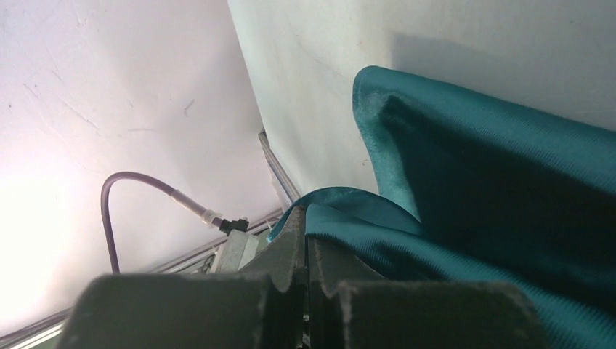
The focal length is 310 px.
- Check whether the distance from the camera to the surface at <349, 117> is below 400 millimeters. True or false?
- true
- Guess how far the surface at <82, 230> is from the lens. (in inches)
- 25.6 inches, roughly.
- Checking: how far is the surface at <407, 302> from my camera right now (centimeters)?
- I'd say 3.1 centimeters.
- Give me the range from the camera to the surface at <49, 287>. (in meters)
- 0.703 meters from the camera.
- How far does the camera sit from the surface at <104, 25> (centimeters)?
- I'd say 44.9 centimeters.
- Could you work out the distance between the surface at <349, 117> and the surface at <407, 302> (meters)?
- Approximately 0.198 meters.
